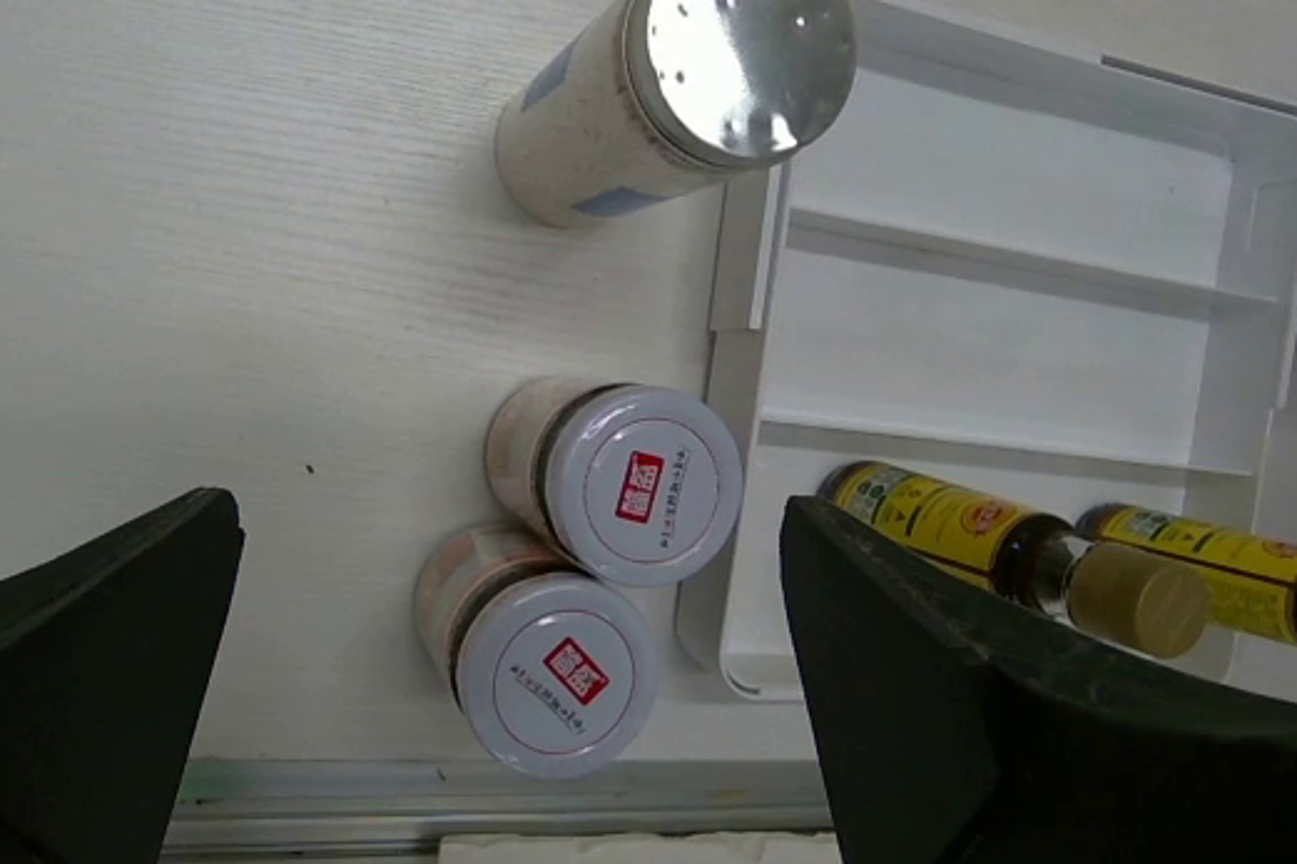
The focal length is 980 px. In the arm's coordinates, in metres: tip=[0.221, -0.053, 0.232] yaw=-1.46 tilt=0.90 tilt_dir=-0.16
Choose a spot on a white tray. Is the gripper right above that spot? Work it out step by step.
White tray: pixel (1019, 282)
Going straight down, the gripper lands at: (339, 432)
Error right in the picture ≈ 0.299 m
Error up in the picture ≈ 0.063 m
Picture right, in the arm's axes = (cos(yaw), sin(yaw)) = (cos(-1.46), sin(-1.46)) = (0.111, -0.994)
Picture up, in the arm's axes = (-sin(yaw), cos(yaw)) = (0.994, 0.111)
Move = error right * picture right + error up * picture up = 0.299 * (0.111, -0.994) + 0.063 * (0.994, 0.111) = (0.096, -0.290) m
Target = tip + move = (0.221, -0.053) + (0.096, -0.290) = (0.317, -0.343) m
Distance to move = sqrt(0.096^2 + (-0.290)^2) = 0.305 m
Lined up (within 0.02 m)? 0.305 >= 0.02, so no
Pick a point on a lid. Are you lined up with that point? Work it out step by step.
Lid: pixel (561, 651)
Going straight down, the gripper lands at: (339, 432)
Error right in the picture ≈ 0.055 m
Error up in the picture ≈ -0.060 m
Picture right, in the arm's axes = (cos(yaw), sin(yaw)) = (cos(-1.46), sin(-1.46)) = (0.111, -0.994)
Picture up, in the arm's axes = (-sin(yaw), cos(yaw)) = (0.994, 0.111)
Move = error right * picture right + error up * picture up = 0.055 * (0.111, -0.994) + (-0.060) * (0.994, 0.111) = (-0.054, -0.061) m
Target = tip + move = (0.221, -0.053) + (-0.054, -0.061) = (0.167, -0.114) m
Distance to move = sqrt((-0.054)^2 + (-0.061)^2) = 0.081 m
Lined up (within 0.02 m)? 0.081 >= 0.02, so no
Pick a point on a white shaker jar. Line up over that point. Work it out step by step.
White shaker jar: pixel (715, 70)
Going straight down, the gripper lands at: (339, 432)
Error right in the picture ≈ 0.073 m
Error up in the picture ≈ 0.095 m
Picture right, in the arm's axes = (cos(yaw), sin(yaw)) = (cos(-1.46), sin(-1.46)) = (0.111, -0.994)
Picture up, in the arm's axes = (-sin(yaw), cos(yaw)) = (0.994, 0.111)
Move = error right * picture right + error up * picture up = 0.073 * (0.111, -0.994) + 0.095 * (0.994, 0.111) = (0.103, -0.062) m
Target = tip + move = (0.221, -0.053) + (0.103, -0.062) = (0.324, -0.115) m
Distance to move = sqrt(0.103^2 + (-0.062)^2) = 0.120 m
Lined up to begin with (within 0.02 m)? 0.120 >= 0.02, so no
